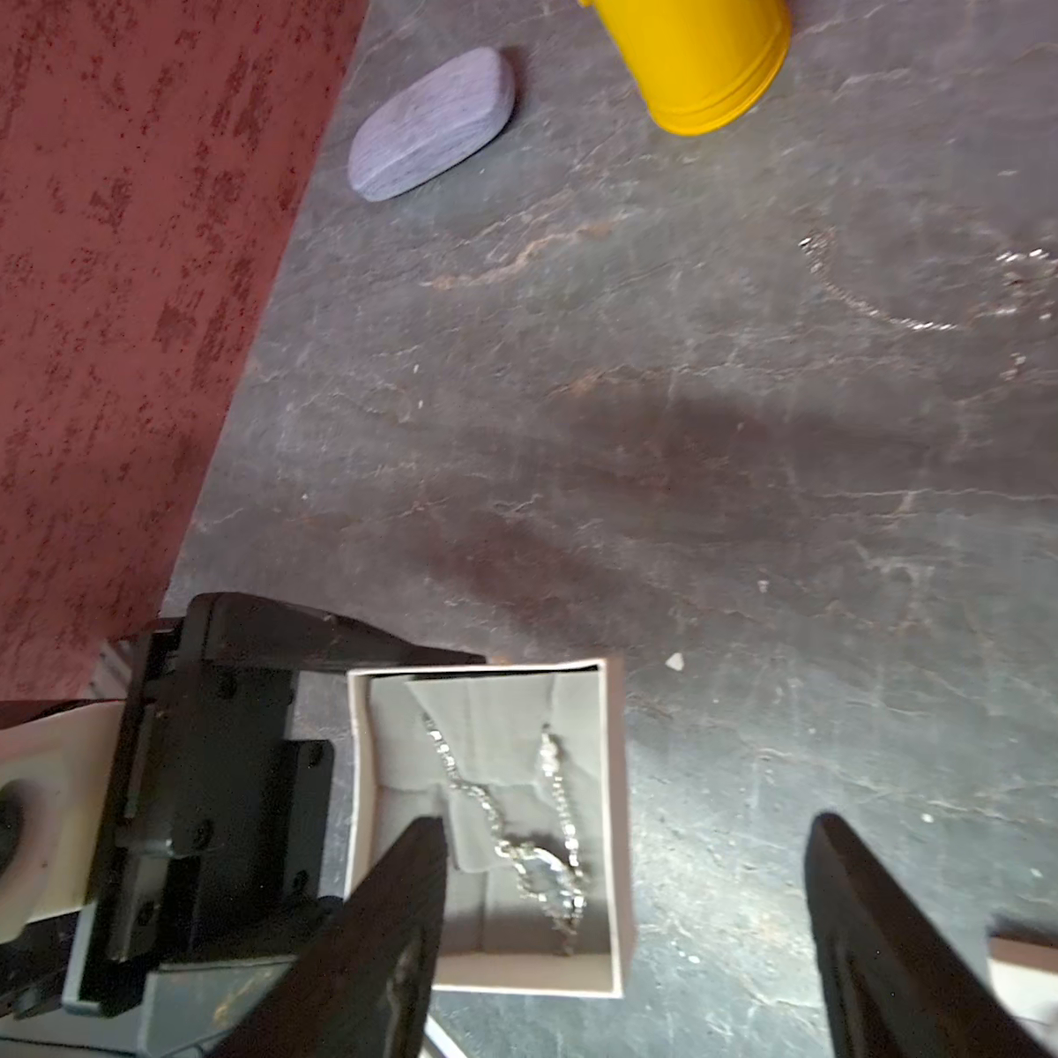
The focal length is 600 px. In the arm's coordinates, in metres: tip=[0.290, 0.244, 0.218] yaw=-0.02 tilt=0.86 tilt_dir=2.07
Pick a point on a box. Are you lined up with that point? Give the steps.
Box: at (499, 953)
Spot straight below the gripper: (846, 746)
Offset right in the picture ≈ -0.063 m
Offset up in the picture ≈ -0.040 m
Picture right, in the arm's axes = (cos(yaw), sin(yaw)) = (cos(-0.02), sin(-0.02)) = (1.000, -0.020)
Picture up, in the arm's axes = (-sin(yaw), cos(yaw)) = (0.020, 1.000)
Move = offset right × picture right + offset up × picture up = -0.063 × (1.000, -0.020) + (-0.040) × (0.020, 1.000) = (-0.064, -0.039) m
Goal = tip + move = (0.290, 0.244) + (-0.064, -0.039) = (0.226, 0.205) m
Distance to move = √((-0.064)² + (-0.039)²) = 0.075 m
Lined up (within 0.02 m)? 0.075 ≥ 0.02, so no
